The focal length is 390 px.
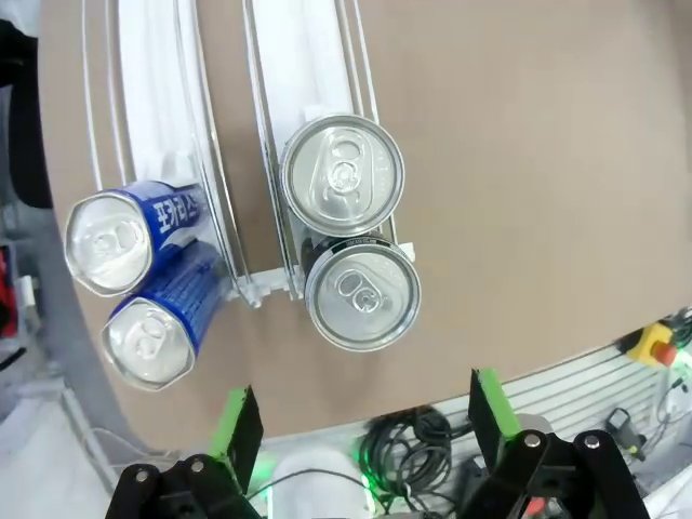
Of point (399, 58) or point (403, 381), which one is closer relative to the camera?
point (399, 58)

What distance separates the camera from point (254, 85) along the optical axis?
28.0cm

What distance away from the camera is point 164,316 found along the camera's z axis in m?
0.18

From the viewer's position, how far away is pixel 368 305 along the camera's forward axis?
18.3 centimetres

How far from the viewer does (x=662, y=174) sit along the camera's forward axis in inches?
13.84

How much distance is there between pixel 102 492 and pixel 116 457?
0.21 meters

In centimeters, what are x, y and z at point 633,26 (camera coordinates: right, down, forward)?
(33.0, -27.6, 30.1)

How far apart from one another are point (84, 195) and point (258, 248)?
164mm

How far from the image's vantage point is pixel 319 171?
0.17 metres

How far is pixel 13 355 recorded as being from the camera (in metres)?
1.06

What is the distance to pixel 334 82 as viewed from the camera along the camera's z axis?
285mm

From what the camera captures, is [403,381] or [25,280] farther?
[25,280]

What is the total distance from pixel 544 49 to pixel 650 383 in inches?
27.54

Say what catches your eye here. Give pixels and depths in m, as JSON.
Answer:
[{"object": "cans", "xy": [342, 176], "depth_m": 0.170}]

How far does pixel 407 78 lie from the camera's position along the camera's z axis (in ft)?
0.97

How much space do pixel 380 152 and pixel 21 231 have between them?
4.818 ft

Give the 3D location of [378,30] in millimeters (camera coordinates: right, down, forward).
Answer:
(27, -193, 283)

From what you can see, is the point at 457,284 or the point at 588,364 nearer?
the point at 457,284
